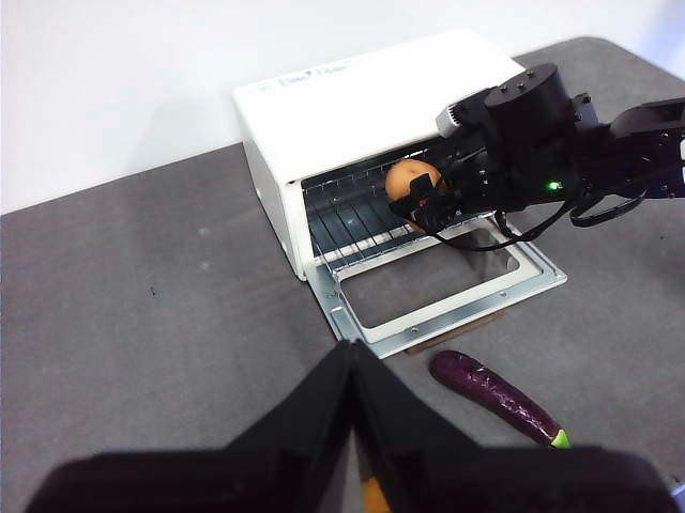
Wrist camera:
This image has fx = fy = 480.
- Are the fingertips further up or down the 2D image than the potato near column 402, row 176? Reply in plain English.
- In the 2D image, the fingertips appear further down.
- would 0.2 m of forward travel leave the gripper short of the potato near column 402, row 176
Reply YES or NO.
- YES
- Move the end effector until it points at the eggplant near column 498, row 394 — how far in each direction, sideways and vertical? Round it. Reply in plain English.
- Correction is 0.16 m right and 0.25 m down.
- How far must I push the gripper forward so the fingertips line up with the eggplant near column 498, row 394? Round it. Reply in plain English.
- The eggplant near column 498, row 394: 0.33 m.
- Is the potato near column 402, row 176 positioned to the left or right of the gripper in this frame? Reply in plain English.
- Right.
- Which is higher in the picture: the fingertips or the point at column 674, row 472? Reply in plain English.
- The fingertips are higher in the picture.
